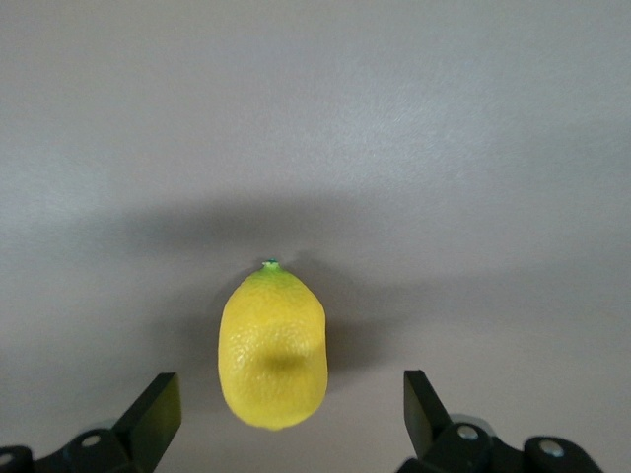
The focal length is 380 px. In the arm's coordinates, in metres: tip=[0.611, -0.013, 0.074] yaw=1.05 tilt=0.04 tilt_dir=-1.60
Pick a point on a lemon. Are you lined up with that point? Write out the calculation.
Lemon: at (273, 346)
Spot straight below the gripper: (297, 350)
Gap right in the image ≈ -0.012 m
Gap up in the image ≈ 0.002 m
Image right, in the arm's axes = (cos(yaw), sin(yaw)) = (cos(1.05), sin(1.05)) = (0.498, 0.867)
Image up, in the arm's axes = (-sin(yaw), cos(yaw)) = (-0.867, 0.498)
Move = gap right × image right + gap up × image up = -0.012 × (0.498, 0.867) + 0.002 × (-0.867, 0.498) = (-0.008, -0.009) m
Target = tip + move = (0.611, -0.013) + (-0.008, -0.009) = (0.603, -0.022) m
Length of the move = √((-0.008)² + (-0.009)²) = 0.012 m
Lined up (within 0.02 m)? 0.012 < 0.02, so yes
